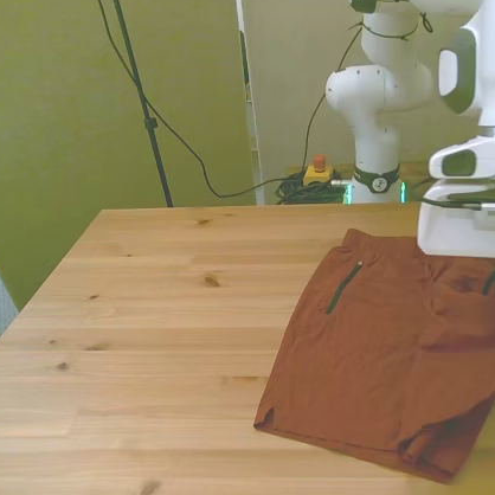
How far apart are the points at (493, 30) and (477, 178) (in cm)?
12.2
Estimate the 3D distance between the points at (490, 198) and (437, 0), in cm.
31.9
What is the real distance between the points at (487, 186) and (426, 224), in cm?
6.7
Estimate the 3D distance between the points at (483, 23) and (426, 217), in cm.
17.7
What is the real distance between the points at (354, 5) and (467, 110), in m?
0.409
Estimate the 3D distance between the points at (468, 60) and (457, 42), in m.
0.026
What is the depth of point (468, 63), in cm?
42.7
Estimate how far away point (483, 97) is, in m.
0.424
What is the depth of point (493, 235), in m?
0.440
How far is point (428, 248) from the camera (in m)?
0.468
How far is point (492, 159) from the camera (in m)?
0.403
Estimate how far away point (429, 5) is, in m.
0.614
